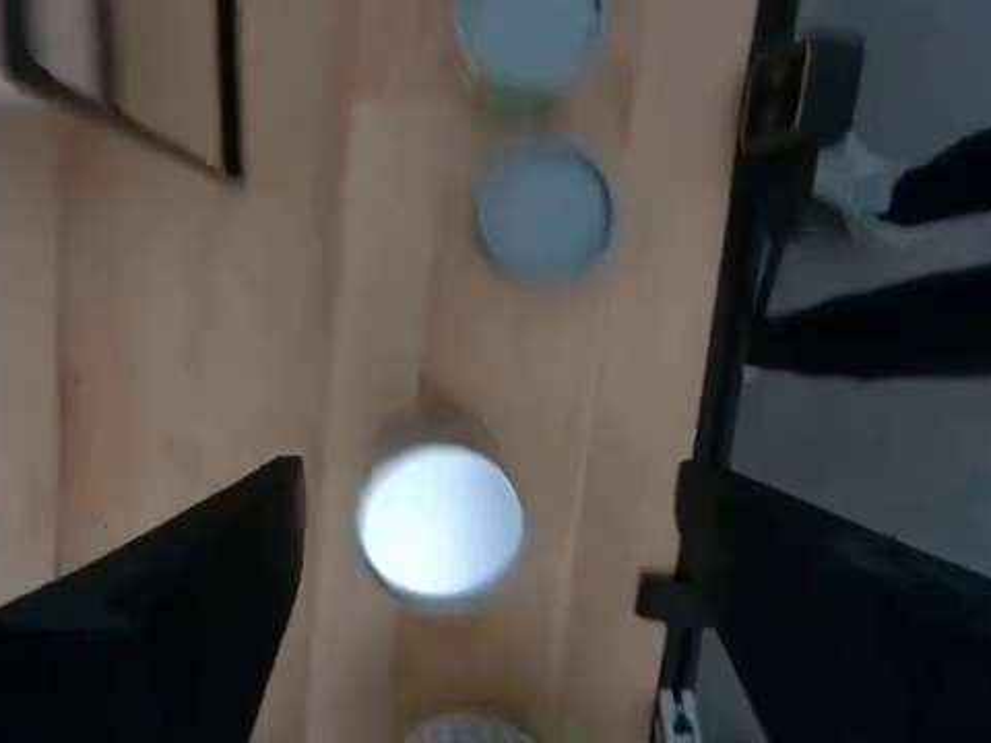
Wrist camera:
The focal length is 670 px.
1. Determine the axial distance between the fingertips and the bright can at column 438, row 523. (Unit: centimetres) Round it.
13 centimetres
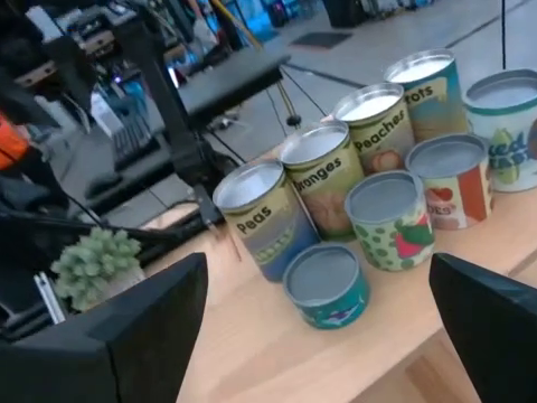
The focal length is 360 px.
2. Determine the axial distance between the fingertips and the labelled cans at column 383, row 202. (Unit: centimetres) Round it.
18 centimetres
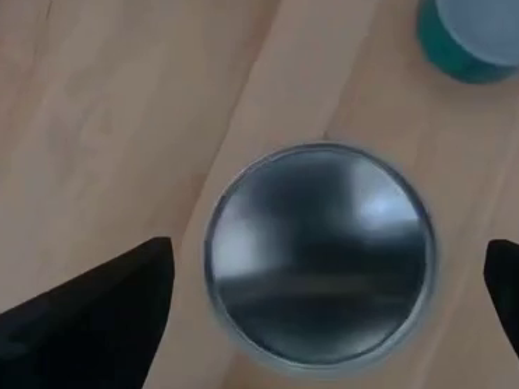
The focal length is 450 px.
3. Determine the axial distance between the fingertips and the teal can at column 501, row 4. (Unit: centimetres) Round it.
13 centimetres
